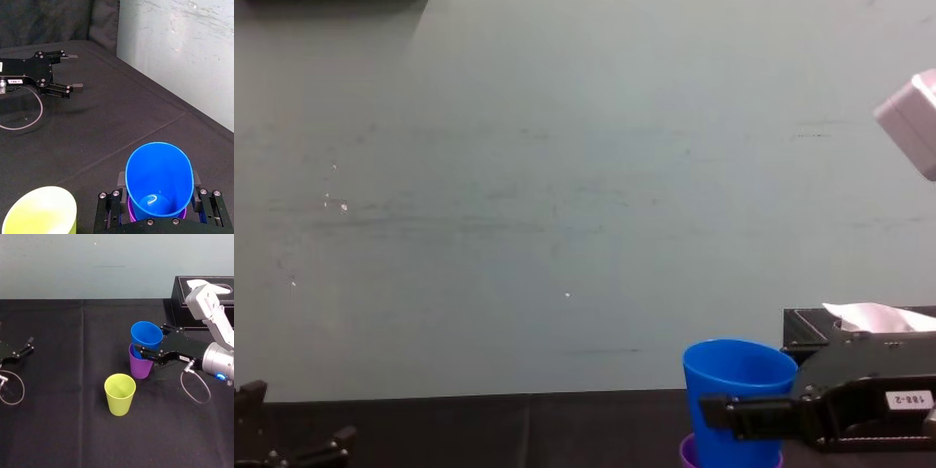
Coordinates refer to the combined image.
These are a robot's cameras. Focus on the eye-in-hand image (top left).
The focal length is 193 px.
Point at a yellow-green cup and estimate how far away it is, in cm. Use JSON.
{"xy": [42, 214], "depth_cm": 21.1}
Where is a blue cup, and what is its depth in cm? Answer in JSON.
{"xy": [158, 181], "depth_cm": 19.5}
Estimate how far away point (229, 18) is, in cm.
61.4
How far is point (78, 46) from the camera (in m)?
0.747
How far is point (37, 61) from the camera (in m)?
0.349
